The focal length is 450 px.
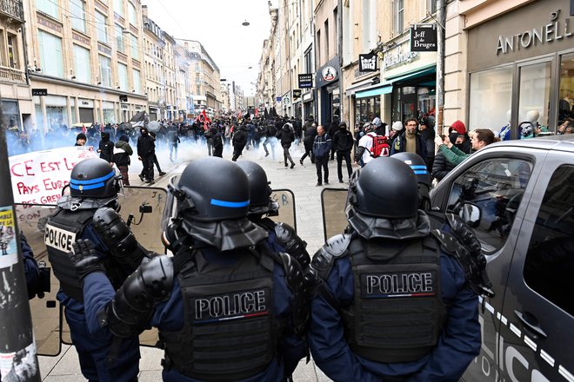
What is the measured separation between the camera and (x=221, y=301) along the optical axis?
67.4 inches

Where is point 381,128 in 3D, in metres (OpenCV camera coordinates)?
(2.89, -1.91, 13.91)

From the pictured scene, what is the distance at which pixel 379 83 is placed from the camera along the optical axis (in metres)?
14.9

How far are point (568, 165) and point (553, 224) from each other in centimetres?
27

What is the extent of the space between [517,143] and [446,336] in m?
1.29

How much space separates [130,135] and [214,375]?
88.2ft

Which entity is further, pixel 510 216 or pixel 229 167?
pixel 510 216

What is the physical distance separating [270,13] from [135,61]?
27063mm

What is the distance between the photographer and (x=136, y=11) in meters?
48.8

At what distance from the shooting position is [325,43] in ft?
83.0

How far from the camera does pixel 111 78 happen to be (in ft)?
137

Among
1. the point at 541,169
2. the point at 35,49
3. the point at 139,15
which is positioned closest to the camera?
the point at 541,169

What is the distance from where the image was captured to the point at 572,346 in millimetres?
1706

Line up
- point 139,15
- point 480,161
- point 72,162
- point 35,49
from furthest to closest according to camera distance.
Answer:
1. point 139,15
2. point 35,49
3. point 72,162
4. point 480,161

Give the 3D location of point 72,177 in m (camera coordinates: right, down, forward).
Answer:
(-1.31, -0.08, 2.77)

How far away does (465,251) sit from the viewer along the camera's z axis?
1906mm

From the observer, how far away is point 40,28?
27672 mm

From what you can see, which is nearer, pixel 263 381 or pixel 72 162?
pixel 263 381

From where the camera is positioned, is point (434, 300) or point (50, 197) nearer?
point (434, 300)

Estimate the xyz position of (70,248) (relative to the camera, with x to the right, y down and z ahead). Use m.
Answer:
(-1.22, 0.33, 2.56)

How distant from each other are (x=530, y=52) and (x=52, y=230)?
7.69 m

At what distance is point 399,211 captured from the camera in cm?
184

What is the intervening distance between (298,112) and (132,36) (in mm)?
19921
